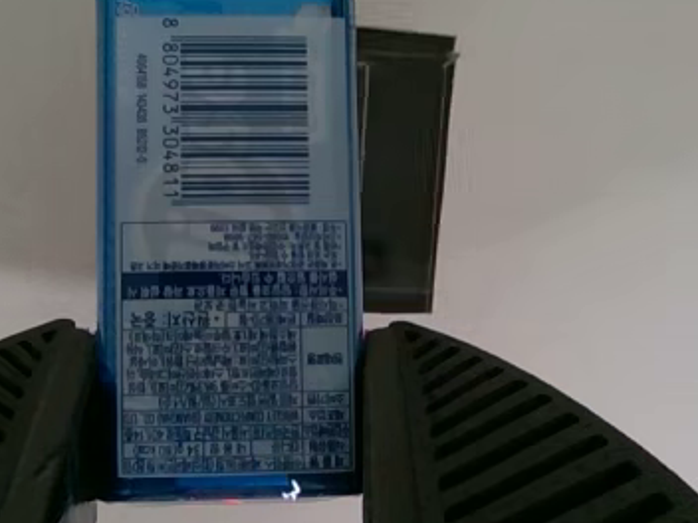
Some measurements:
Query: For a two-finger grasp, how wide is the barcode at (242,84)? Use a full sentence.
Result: The width across the barcode at (242,84) works out to 20 mm.
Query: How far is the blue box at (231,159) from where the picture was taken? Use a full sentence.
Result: The image puts the blue box at (231,159) at a depth of 116 mm.
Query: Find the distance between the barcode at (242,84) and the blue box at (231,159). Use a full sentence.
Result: The actual distance between the barcode at (242,84) and the blue box at (231,159) is close to 12 mm.
